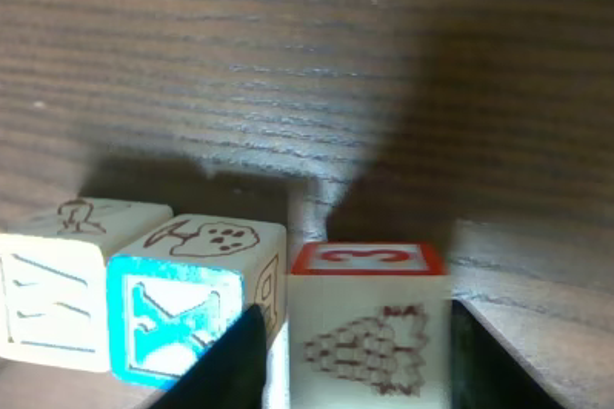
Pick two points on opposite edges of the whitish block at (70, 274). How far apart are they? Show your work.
Physical size: about 4.0 cm
Edge pixels: (61, 364), (79, 199)
Size in pixels = sqrt((79 - 61)^2 + (364 - 199)^2) = 166 px
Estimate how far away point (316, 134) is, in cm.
12.1
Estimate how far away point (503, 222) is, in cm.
11.7
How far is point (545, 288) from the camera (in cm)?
11.9
